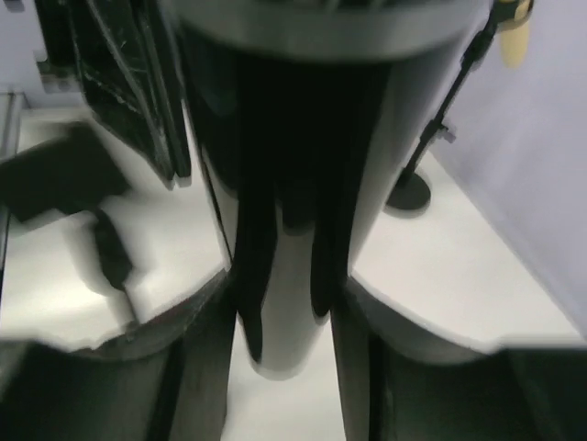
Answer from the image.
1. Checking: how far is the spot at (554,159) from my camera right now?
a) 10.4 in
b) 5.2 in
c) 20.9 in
c
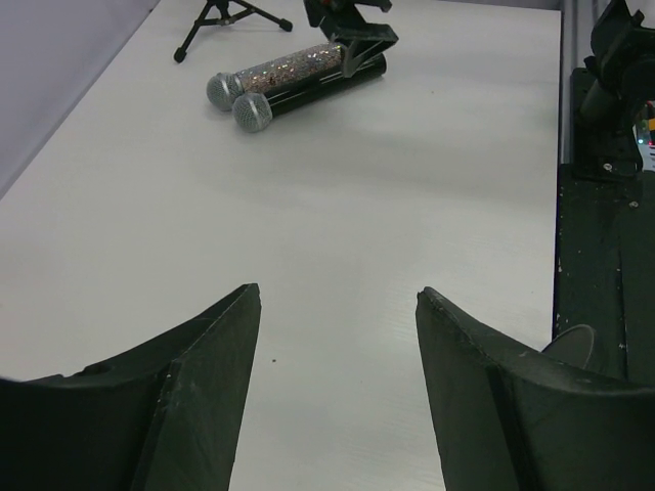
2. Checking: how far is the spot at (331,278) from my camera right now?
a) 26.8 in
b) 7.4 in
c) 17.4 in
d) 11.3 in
c
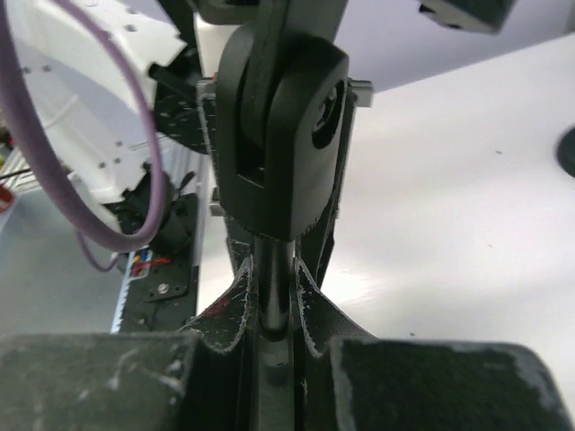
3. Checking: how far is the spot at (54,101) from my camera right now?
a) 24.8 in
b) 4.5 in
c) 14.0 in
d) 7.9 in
c
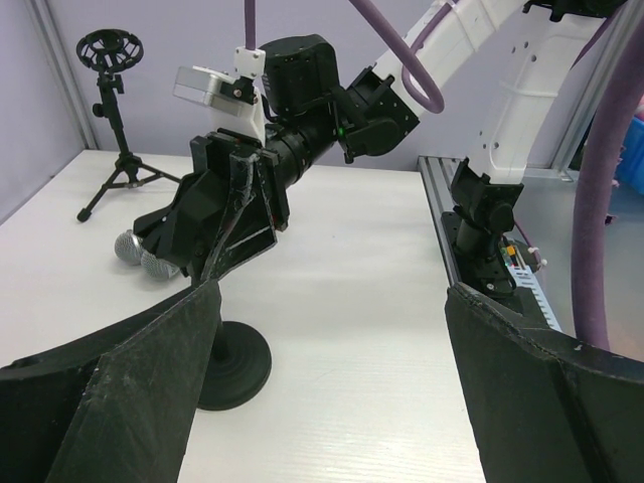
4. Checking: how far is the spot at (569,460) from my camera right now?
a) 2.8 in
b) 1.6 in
a
